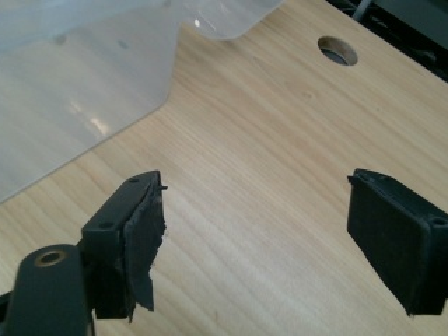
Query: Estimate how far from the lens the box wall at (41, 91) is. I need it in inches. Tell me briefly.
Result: The estimated depth of the box wall at (41, 91) from the camera is 5.5 in.
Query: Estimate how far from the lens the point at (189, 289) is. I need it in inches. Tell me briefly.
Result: The estimated depth of the point at (189, 289) from the camera is 6.6 in.
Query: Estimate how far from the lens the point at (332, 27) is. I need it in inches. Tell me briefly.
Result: The estimated depth of the point at (332, 27) from the camera is 14.1 in.
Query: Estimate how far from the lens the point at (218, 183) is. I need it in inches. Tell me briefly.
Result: The estimated depth of the point at (218, 183) from the camera is 8.1 in.
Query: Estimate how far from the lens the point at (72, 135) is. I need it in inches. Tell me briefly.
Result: The estimated depth of the point at (72, 135) from the camera is 6.9 in.
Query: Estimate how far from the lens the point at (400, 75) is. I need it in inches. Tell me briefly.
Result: The estimated depth of the point at (400, 75) from the camera is 13.3 in.
